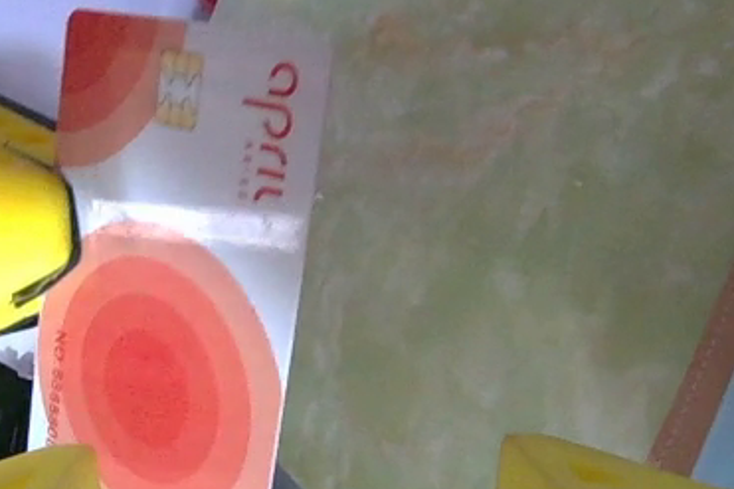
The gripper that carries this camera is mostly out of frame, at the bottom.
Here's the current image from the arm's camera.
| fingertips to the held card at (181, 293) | 3.6 cm. |
